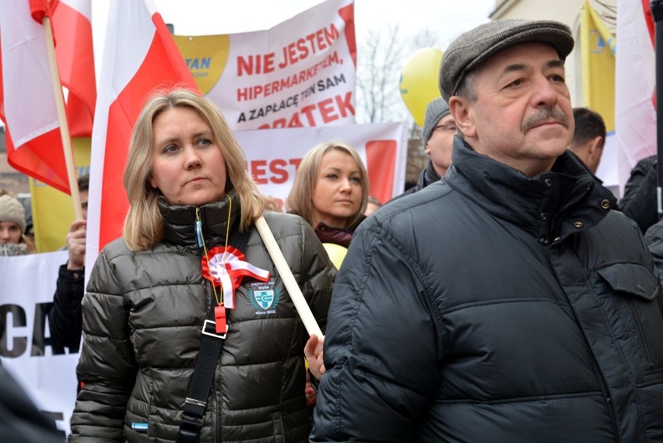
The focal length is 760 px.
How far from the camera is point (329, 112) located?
6543mm

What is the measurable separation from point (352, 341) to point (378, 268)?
179 mm

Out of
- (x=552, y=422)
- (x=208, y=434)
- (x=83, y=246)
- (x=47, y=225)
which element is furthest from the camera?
(x=47, y=225)

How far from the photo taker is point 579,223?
5.86ft

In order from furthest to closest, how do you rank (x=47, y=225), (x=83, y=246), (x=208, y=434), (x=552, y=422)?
(x=47, y=225) > (x=83, y=246) > (x=208, y=434) > (x=552, y=422)

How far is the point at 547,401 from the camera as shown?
162cm

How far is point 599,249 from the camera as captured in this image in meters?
1.84

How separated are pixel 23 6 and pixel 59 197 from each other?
1.99 m

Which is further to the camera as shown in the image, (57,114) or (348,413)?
(57,114)

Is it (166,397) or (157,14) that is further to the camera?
(157,14)

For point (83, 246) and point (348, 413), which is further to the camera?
point (83, 246)

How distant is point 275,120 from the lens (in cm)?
653

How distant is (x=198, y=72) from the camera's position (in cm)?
666

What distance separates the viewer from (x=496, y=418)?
161cm

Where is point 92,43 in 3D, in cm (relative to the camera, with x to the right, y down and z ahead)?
(-147, -109, 466)

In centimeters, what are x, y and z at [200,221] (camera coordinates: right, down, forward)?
(-45, 0, 262)

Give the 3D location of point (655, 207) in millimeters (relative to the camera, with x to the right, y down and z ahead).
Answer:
(1740, -75, 4082)

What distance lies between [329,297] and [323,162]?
1.40 meters

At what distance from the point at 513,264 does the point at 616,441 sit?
0.43 m

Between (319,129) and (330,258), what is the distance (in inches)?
128

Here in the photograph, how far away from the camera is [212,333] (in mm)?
2461

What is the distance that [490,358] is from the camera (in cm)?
163

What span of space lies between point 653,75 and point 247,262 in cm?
311
